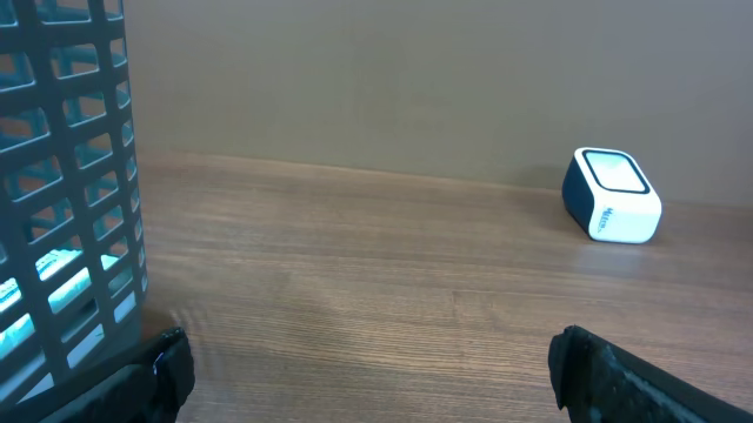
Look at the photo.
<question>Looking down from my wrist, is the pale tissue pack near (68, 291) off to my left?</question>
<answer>yes</answer>
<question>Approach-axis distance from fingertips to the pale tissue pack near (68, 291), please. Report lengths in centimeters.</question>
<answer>9.4 centimeters</answer>
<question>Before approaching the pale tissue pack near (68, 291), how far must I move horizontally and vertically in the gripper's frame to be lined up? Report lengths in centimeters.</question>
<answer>16.8 centimeters left, 5.7 centimeters down</answer>
